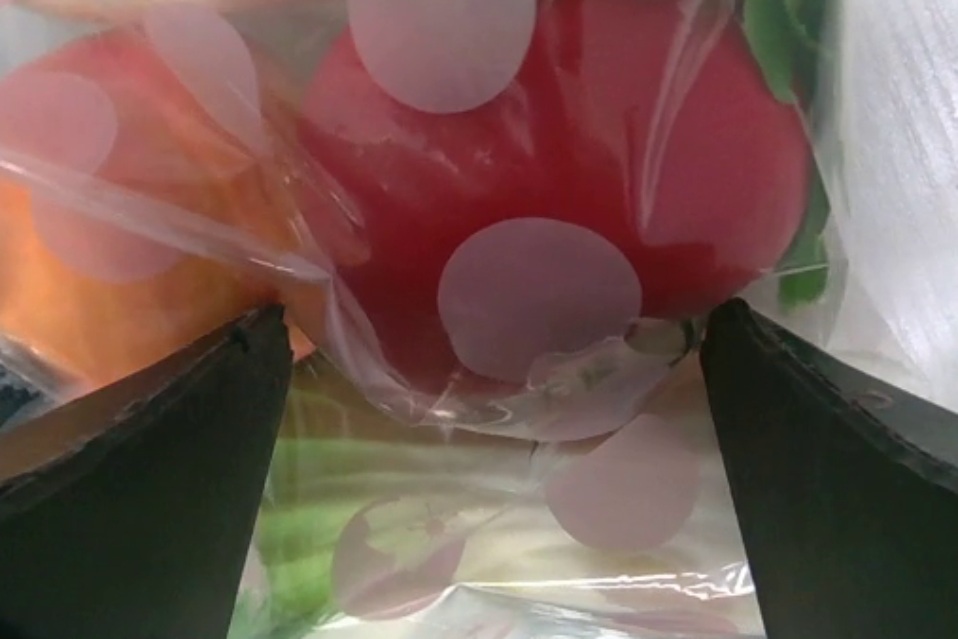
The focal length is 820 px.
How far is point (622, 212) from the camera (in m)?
0.127
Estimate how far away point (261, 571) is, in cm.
15.4
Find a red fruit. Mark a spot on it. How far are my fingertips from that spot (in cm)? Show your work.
Where the fingertips would meet: at (487, 309), depth ≈ 14.9 cm
Red fruit: at (558, 155), depth ≈ 12.6 cm
Ahead = object depth - fingertip depth = 12.6 - 14.9 = -2.3 cm
Right of the fingertips ≈ 1.1 cm
Down from the fingertips ≈ -2.6 cm
Distance = √(ahead² + right² + down²) = √((-2.3)² + 1.1² + (-2.6)²) = 3.6 cm
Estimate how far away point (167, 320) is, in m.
0.134
